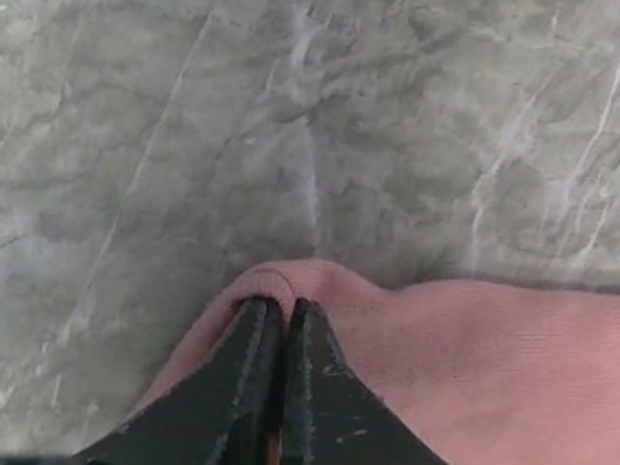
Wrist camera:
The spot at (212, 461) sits 7.9 centimeters from the camera.
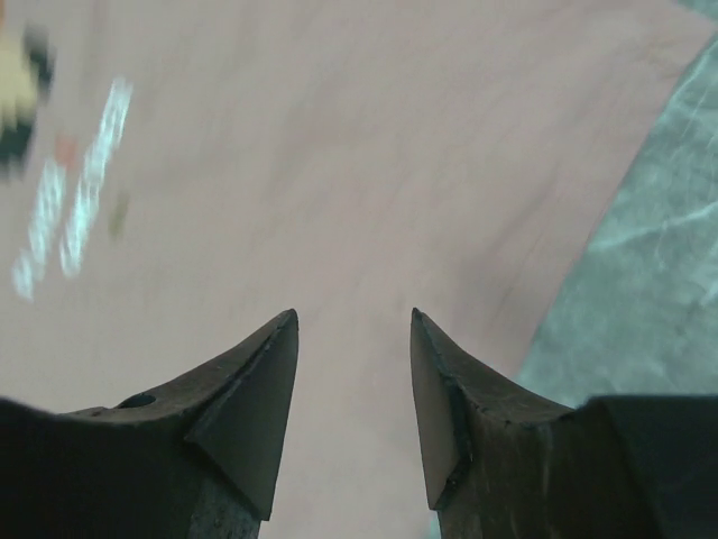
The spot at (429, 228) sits 27.3 centimeters from the camera.
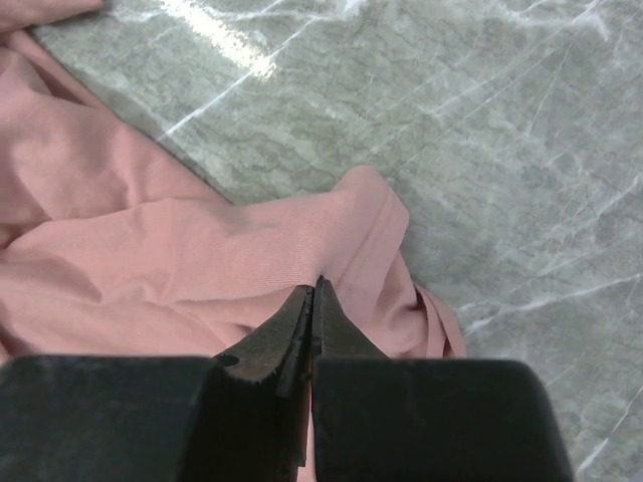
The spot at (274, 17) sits 22.3 centimeters from the camera.
